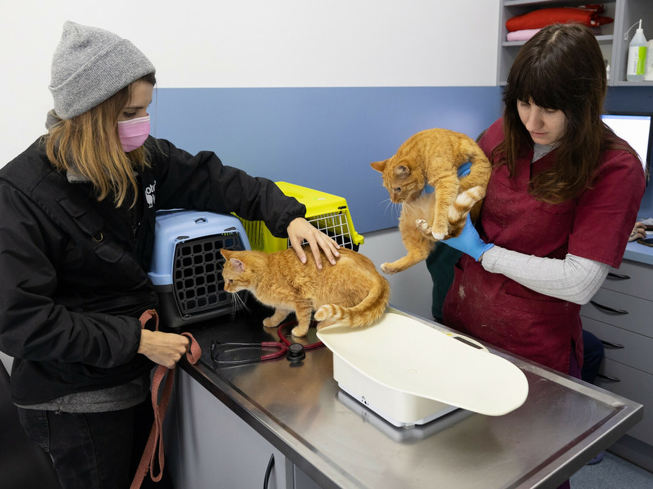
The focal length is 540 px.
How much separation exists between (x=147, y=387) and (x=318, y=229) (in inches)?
26.3

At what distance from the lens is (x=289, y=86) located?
2.28 metres

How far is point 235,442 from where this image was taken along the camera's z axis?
54.4 inches

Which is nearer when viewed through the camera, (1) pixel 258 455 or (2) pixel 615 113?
(1) pixel 258 455

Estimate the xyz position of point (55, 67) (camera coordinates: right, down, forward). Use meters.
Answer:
(-0.59, -0.39, 1.16)

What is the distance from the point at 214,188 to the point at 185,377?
0.58 metres

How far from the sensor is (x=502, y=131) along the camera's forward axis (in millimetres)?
1556

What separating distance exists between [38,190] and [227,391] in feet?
2.07

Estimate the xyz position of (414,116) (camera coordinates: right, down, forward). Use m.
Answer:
(0.45, -0.65, 2.76)

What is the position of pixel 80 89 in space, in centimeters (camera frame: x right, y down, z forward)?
(-53, -33, 115)

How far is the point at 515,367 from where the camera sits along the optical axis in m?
1.15

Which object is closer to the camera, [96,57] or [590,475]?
[96,57]

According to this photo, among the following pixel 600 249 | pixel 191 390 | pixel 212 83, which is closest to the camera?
pixel 600 249

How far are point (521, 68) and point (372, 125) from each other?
4.48 ft

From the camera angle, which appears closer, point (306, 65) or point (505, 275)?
point (505, 275)

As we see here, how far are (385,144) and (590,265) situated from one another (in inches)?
59.9

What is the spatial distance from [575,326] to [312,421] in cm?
85

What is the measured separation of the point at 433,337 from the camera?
1286mm

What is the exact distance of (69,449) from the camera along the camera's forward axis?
132 centimetres

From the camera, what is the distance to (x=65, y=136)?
1.21 meters

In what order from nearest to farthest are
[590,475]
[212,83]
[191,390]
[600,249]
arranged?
[600,249]
[191,390]
[212,83]
[590,475]

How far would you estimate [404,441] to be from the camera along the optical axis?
109cm

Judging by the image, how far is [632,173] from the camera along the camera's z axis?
1.28 m
